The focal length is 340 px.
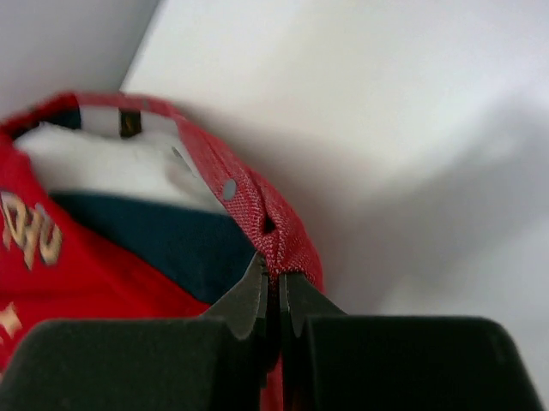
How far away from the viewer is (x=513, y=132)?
0.19 metres

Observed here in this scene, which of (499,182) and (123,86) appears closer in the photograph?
(499,182)

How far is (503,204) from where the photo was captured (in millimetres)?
195

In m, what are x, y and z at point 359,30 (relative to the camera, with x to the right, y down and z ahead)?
(0.055, -0.121, 0.227)

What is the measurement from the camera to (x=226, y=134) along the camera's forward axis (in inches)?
12.30

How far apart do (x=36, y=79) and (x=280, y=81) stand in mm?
331

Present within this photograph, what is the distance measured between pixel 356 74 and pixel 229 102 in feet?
0.40

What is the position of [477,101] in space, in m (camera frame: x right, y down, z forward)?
(0.116, -0.062, 0.194)

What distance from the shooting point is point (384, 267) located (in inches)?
9.52

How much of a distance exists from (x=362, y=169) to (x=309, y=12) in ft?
0.40

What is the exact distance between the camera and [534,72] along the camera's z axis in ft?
0.58

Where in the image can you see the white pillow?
[103, 163]

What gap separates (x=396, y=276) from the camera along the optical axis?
238 millimetres

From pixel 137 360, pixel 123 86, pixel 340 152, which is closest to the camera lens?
pixel 137 360

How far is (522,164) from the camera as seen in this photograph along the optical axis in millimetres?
186

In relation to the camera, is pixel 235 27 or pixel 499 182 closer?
pixel 499 182

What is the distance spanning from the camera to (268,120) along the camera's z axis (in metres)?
0.28
